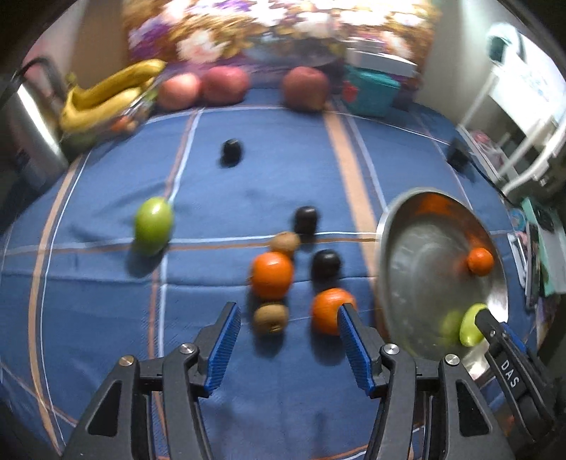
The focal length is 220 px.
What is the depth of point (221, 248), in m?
0.19
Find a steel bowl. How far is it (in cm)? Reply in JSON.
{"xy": [427, 234], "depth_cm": 22.4}
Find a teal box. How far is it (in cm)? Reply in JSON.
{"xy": [370, 91], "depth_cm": 26.4}
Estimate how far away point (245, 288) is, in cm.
17.7
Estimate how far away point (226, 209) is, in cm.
20.5
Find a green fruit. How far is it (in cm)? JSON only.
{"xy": [154, 216], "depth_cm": 16.0}
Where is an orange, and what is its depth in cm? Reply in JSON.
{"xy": [327, 304], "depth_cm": 15.5}
